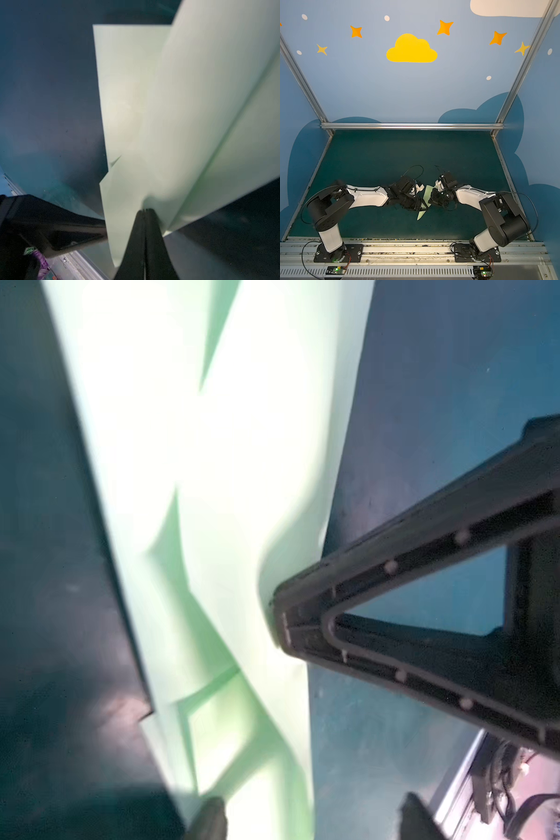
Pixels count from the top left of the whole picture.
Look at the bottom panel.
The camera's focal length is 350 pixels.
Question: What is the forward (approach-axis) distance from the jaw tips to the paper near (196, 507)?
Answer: Still 0.018 m.

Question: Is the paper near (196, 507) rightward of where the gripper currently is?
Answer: No.

